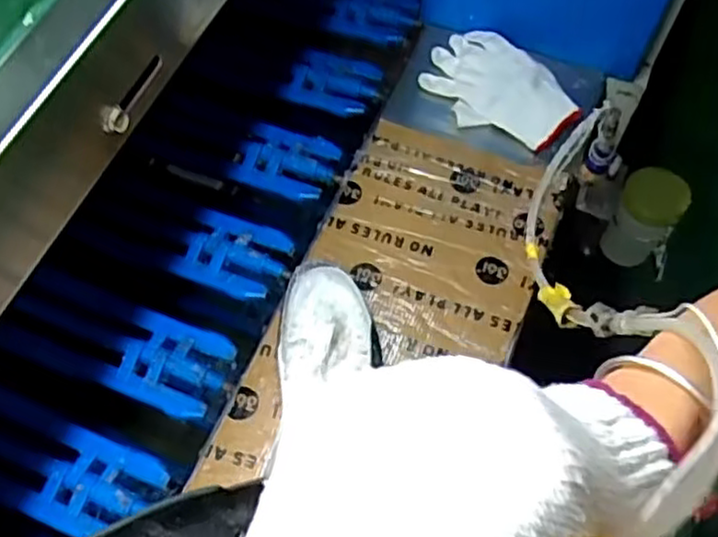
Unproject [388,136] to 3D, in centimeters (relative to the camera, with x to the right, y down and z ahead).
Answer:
(3.6, -15.8, 84.5)

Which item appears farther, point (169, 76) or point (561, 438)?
point (169, 76)

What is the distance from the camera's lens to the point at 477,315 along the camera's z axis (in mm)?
732

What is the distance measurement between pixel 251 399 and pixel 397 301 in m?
0.18

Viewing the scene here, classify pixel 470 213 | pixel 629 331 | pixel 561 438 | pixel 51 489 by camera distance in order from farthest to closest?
1. pixel 470 213
2. pixel 51 489
3. pixel 629 331
4. pixel 561 438

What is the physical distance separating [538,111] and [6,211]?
2.010 feet

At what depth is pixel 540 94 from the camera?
0.84 meters

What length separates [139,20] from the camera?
91.7 cm

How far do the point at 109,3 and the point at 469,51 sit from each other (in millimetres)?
590

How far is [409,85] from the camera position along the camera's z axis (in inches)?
35.14

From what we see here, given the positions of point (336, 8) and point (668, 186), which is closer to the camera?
point (668, 186)

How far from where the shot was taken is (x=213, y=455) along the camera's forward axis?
66.1 cm

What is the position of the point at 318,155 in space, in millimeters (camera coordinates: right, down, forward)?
(-51, -141, 883)

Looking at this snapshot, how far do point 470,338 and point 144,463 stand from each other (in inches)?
13.71

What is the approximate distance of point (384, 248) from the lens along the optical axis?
0.77 meters

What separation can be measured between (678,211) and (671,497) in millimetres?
727

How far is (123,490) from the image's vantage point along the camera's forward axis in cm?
67.9

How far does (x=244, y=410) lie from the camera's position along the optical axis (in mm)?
684

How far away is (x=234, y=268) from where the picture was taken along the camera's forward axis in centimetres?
80.0

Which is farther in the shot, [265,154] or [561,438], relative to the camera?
[265,154]

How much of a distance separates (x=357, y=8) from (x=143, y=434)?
65.8cm

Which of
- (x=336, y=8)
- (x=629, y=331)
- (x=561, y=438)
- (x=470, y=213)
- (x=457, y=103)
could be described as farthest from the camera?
(x=336, y=8)

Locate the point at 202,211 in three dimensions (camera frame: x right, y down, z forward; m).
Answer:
(-0.186, -0.068, 0.843)
